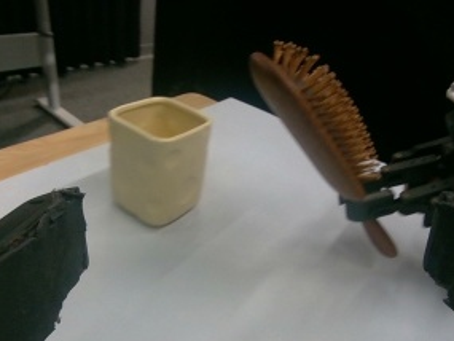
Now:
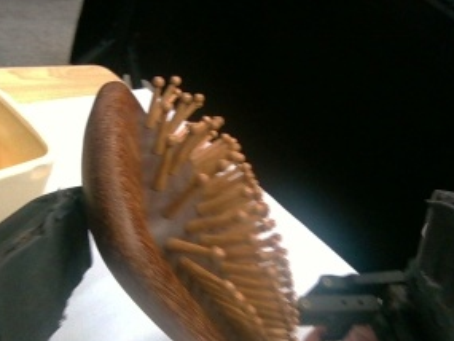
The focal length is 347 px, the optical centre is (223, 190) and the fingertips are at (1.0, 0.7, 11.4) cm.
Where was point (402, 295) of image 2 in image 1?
[451, 145]
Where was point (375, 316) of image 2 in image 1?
[437, 165]
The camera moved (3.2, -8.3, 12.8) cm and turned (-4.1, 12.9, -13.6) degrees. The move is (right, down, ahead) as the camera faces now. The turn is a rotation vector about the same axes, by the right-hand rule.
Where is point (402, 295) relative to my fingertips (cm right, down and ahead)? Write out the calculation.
Match in image 1: (451, 145)
Lens distortion: small
Corrected for the turn = (451, 145) rotated by (4.1, -12.9, 13.6) degrees = (360, 167)
Shift in y = 167 − 295 = -128 px
Pixels from centre = 167 − 190 = -23 px
Depth = (focal length × move down − pixels from centre × move ahead) / shift = (347 × (-8.3) − (-23) × 12.8) / (-128) = (-2880.1 − (-294.4)) / (-128) = -2585.7 / (-128) = 20.2 cm
Right of the camera = (x − centre x) × depth / focal length = (402 − 223) × 20.2 / 347 = 10.4 cm
Down from the camera = (y − centre y) × depth / focal length = (295 − 190) × 20.2 / 347 = 6.1 cm
Offset = (right, down, depth) − fingertips = (10.4, 6.1, 20.2) − (1.0, 0.7, 11.4) = (9.4, 5.4, 8.8) cm
Would closing now pinch that exact spot? no
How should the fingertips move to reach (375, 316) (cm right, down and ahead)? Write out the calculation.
Match in image 1: (437, 165)
Lens distortion: small
Corrected for the turn = (437, 165) rotated by (4.1, -12.9, 13.6) degrees = (344, 181)
Shift in y = 181 − 316 = -135 px
Pixels from centre = 181 − 190 = -9 px
Depth = (focal length × move down − pixels from centre × move ahead) / shift = (347 × (-8.3) − (-9) × 12.8) / (-135) = (-2880.1 − (-115.2)) / (-135) = -2764.9 / (-135) = 20.5 cm
Right of the camera = (x − centre x) × depth / focal length = (375 − 223) × 20.5 / 347 = 9.0 cm
Down from the camera = (y − centre y) × depth / focal length = (316 − 190) × 20.5 / 347 = 7.4 cm
Offset = (right, down, depth) − fingertips = (9.0, 7.4, 20.5) − (1.0, 0.7, 11.4) = (8.0, 6.7, 9.1) cm
Would closing now pinch that exact spot? no
